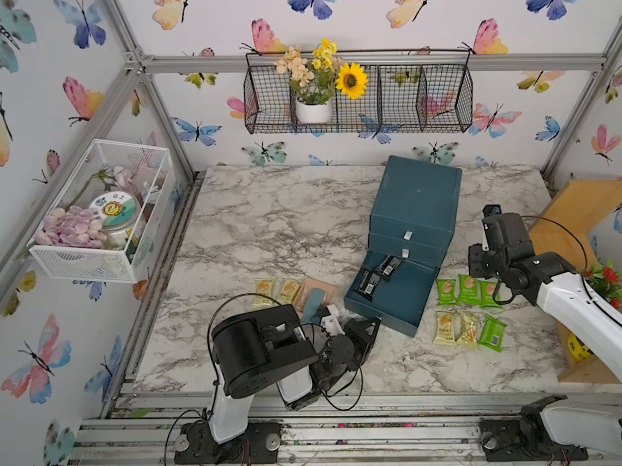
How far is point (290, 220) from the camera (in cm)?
110.5
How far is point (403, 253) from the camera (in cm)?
90.3
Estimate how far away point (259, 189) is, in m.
1.190
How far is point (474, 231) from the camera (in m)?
1.084
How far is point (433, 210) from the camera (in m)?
0.847
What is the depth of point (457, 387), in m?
0.827
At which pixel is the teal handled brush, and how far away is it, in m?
(314, 301), 0.934 m
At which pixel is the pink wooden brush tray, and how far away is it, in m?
(311, 294), 0.951 m
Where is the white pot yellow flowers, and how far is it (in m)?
(318, 74), 0.869 m
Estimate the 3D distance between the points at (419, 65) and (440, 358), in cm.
70.8
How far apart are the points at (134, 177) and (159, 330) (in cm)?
37.4
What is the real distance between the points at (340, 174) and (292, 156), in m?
0.168
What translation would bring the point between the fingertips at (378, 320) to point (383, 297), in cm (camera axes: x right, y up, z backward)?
1.7, 4.0, -6.5
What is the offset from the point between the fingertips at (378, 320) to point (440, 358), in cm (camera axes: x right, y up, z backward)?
14.1, -8.0, 2.5
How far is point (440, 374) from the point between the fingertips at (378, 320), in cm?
17.9
